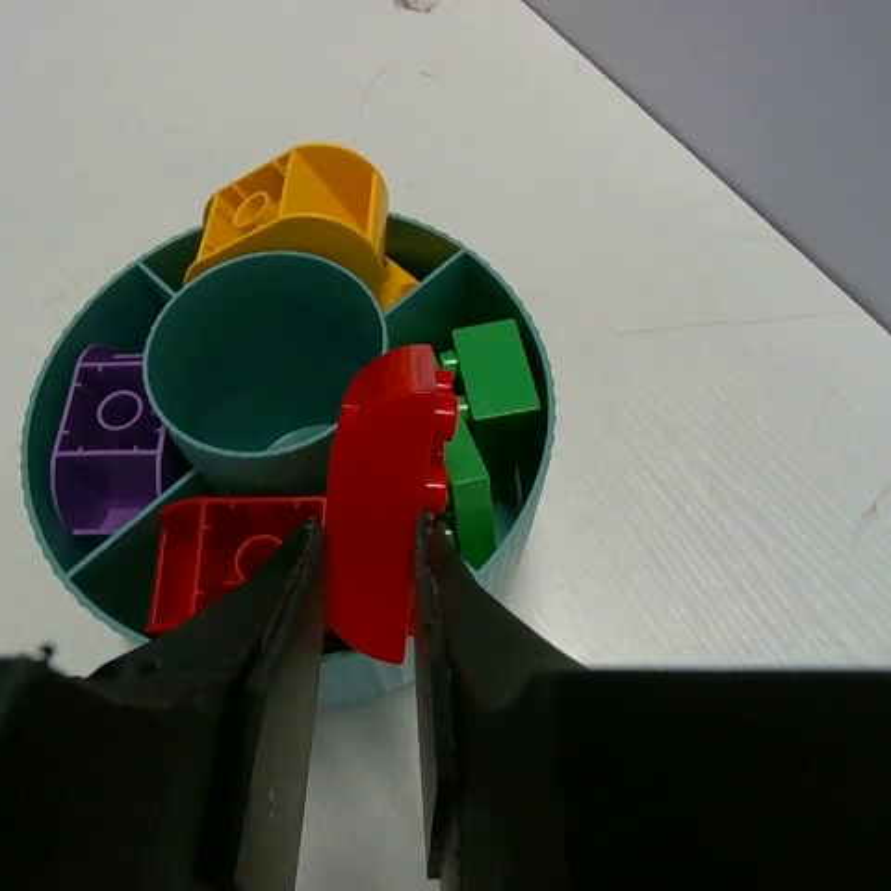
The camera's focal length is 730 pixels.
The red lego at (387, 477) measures 0.023m across.
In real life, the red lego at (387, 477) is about 0.065m long.
